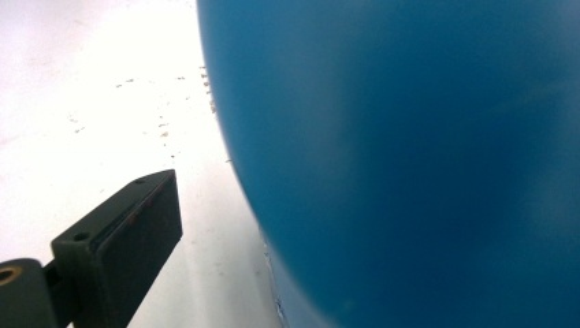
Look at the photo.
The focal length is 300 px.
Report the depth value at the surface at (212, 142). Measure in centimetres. About 22.0 centimetres.
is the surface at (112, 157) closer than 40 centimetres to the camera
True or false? True.
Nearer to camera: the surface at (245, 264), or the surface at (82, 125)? The surface at (245, 264) is closer.
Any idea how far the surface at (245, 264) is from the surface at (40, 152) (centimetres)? Around 17.9 centimetres, point to point.
